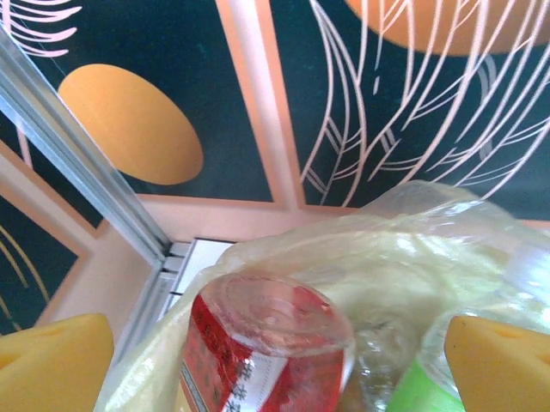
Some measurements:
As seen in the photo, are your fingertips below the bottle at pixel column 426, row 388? No.
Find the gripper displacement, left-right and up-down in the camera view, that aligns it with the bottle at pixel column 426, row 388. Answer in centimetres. The move is 6.1 centimetres to the right and 5.6 centimetres down.
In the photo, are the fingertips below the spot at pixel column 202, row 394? No.
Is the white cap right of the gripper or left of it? That's right.
